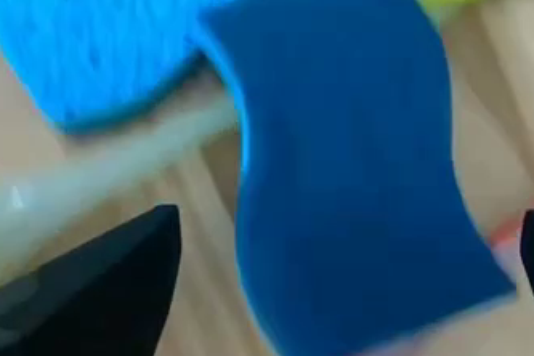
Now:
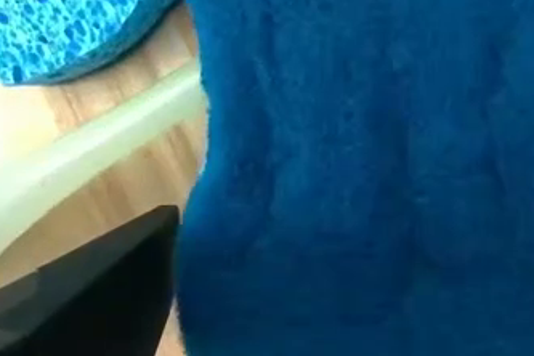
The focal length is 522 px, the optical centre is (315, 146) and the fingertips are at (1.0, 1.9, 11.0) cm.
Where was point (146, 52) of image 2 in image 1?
[154, 112]
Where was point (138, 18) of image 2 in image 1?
[165, 83]
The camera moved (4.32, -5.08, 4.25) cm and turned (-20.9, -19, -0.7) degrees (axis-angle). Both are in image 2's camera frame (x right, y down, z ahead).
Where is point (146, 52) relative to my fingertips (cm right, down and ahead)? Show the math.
In image 1: (154, 112)
Lens distortion: small
With the camera's turn undone = (154, 112) rotated by (20.9, 19, 0.7) degrees = (329, -89)
Parallax in x = 329 - 146 = 183 px
Pixels from centre = 329 - 315 = 14 px
Depth = (focal length · move right - pixels from centre · move ahead) / parallax = (522 · 4.32 - 14 · 4.25) / 183 = (2255.04 - 59.5) / 183 = 2195.54 / 183 = 12.0 cm
Right of the camera = (x - centre x) · depth / focal length = (146 - 315) · 12.0 / 522 = -3.9 cm
Down from the camera = (y - centre y) · depth / focal length = (52 - 146) · 12.0 / 522 = -2.2 cm
From the fingertips = (right, down, depth) - fingertips = (-3.9, -2.2, 12.0) - (1.0, 1.9, 11.0) = (-4.9, -4.1, 1.0) cm
Between the fingers? no
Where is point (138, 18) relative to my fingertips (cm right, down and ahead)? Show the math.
In image 1: (165, 83)
Lens distortion: small
With the camera's turn undone = (165, 83) rotated by (20.9, 19, 0.7) degrees = (339, -124)
Parallax in x = 339 - 138 = 201 px
Pixels from centre = 339 - 315 = 24 px
Depth = (focal length · move right - pixels from centre · move ahead) / parallax = (522 · 4.32 - 24 · 4.25) / 201 = (2255.04 - 102) / 201 = 2153.04 / 201 = 10.7 cm
Right of the camera = (x - centre x) · depth / focal length = (138 - 315) · 10.7 / 522 = -3.6 cm
Down from the camera = (y - centre y) · depth / focal length = (18 - 146) · 10.7 / 522 = -2.6 cm
From the fingertips = (right, down, depth) - fingertips = (-3.6, -2.6, 10.7) - (1.0, 1.9, 11.0) = (-4.6, -4.5, -0.3) cm
Between the fingers? no
